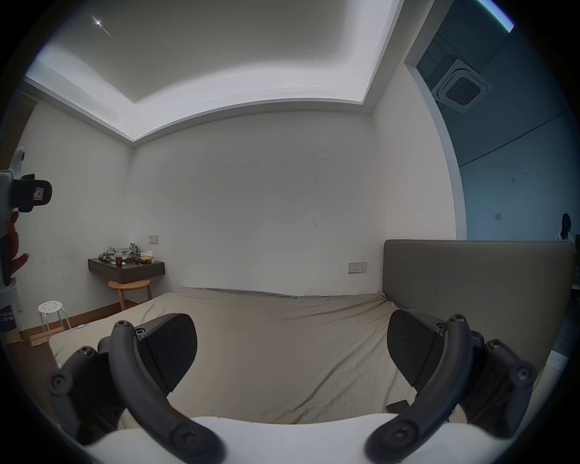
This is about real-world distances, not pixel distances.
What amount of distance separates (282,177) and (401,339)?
154.7cm

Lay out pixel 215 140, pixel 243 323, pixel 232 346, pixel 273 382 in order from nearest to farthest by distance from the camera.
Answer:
pixel 273 382 → pixel 232 346 → pixel 243 323 → pixel 215 140

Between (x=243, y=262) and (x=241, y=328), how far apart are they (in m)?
0.713

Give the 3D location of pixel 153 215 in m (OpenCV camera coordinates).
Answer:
(-1.579, -0.194, 1.600)

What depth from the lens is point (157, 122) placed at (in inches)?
63.11

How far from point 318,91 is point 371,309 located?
7.015ft

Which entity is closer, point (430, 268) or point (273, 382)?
point (273, 382)

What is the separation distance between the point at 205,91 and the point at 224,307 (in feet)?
7.697

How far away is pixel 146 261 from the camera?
136.4cm

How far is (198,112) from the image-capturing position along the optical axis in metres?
1.468

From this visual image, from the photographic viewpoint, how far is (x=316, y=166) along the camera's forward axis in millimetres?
1490

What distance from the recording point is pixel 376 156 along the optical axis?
1.453 meters

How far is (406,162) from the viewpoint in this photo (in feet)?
3.372

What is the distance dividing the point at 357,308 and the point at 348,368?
0.644 m

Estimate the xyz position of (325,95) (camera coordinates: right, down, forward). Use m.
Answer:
(0.389, -1.482, 1.449)

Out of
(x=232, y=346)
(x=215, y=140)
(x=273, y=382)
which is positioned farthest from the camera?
(x=215, y=140)

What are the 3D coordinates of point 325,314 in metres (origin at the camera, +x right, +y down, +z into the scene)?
(0.240, 0.551, 1.050)

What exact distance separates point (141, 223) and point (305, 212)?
1.960 metres

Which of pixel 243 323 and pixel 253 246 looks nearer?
pixel 243 323

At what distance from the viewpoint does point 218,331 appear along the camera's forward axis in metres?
0.798

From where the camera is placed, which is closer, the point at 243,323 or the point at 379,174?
the point at 243,323

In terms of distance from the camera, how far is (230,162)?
1550 millimetres

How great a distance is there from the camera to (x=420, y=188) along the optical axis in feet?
2.931
